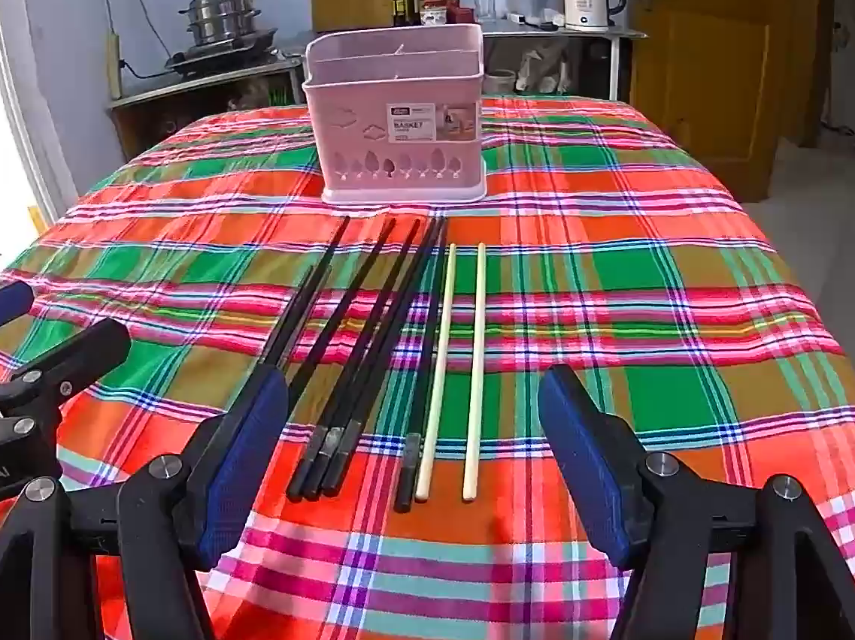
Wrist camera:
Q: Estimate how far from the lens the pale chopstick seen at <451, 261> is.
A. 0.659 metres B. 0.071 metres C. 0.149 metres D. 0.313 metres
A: D
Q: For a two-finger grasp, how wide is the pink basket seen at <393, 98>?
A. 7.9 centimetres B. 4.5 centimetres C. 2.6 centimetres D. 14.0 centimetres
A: D
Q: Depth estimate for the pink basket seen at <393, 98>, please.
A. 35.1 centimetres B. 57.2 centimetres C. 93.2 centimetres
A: A
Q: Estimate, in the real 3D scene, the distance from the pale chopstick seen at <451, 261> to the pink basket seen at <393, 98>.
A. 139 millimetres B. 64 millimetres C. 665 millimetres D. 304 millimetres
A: A
